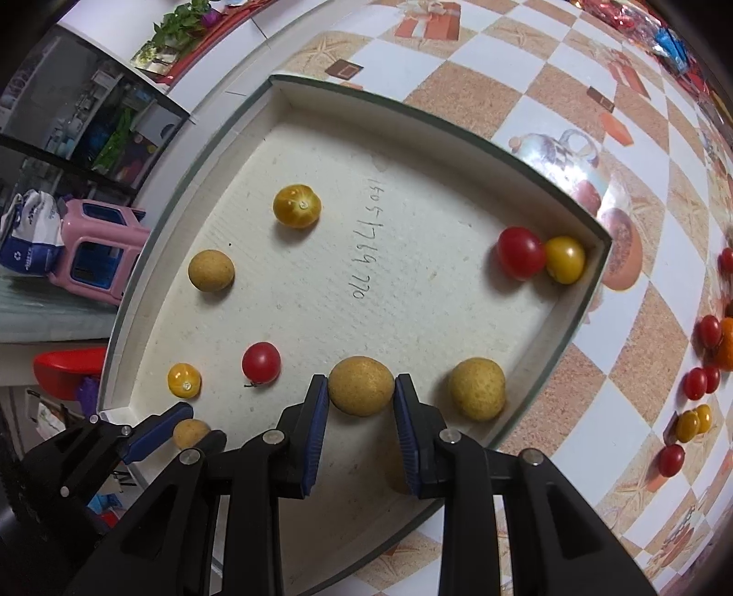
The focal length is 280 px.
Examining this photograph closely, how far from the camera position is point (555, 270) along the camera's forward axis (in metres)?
0.102

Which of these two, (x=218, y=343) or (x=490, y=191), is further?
(x=218, y=343)

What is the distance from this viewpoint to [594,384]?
10.6 centimetres

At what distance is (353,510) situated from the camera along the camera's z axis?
0.130 meters

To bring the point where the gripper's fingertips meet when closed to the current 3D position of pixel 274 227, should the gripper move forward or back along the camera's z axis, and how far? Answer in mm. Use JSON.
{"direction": "forward", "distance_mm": 19}

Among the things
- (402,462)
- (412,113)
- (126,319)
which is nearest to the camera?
(412,113)

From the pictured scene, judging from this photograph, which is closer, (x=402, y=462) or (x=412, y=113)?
(x=412, y=113)

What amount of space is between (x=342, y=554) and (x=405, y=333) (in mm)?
142

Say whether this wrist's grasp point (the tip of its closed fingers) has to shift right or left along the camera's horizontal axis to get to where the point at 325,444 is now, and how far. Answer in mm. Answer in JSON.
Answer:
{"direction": "left", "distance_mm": 19}

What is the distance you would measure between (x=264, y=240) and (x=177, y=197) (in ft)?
0.218

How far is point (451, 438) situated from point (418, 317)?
63 mm

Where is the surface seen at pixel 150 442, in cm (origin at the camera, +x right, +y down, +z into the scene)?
(-12.4, 7.7, 12.0)

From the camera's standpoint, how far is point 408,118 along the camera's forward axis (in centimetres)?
10.8

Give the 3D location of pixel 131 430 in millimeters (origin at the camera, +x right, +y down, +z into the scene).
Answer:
(-134, 69, 114)

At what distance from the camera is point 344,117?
135 mm

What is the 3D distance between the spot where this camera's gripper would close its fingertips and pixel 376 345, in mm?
23

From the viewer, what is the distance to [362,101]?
0.114m

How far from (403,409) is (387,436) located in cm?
4.2

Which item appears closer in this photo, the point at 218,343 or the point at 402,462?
the point at 402,462

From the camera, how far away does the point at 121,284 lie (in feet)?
2.833

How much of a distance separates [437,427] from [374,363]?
0.041m

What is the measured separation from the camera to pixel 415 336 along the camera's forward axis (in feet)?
0.419

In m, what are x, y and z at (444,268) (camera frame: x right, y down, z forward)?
(0.039, -0.021, 0.126)

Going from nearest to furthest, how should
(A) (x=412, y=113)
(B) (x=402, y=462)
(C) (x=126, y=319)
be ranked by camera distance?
(A) (x=412, y=113)
(B) (x=402, y=462)
(C) (x=126, y=319)

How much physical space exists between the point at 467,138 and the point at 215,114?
139.2cm

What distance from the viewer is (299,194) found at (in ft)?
0.407

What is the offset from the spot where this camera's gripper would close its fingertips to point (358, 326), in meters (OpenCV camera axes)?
(-0.002, -0.030, 0.004)
